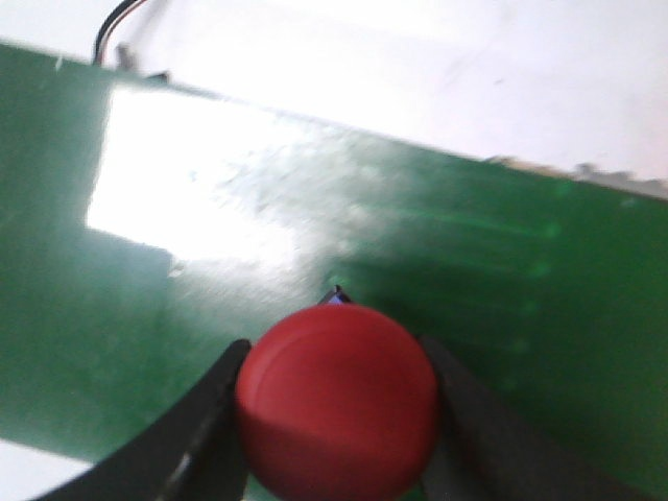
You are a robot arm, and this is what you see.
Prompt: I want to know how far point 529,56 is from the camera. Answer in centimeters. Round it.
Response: approx. 28cm

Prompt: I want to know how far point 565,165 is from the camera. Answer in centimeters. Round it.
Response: approx. 27cm

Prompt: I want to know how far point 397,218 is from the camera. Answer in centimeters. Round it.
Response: approx. 20cm

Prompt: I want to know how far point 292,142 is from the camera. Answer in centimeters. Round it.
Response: approx. 21cm

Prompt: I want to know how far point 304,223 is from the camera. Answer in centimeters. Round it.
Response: approx. 20cm

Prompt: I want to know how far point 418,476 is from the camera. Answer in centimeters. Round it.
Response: approx. 9cm

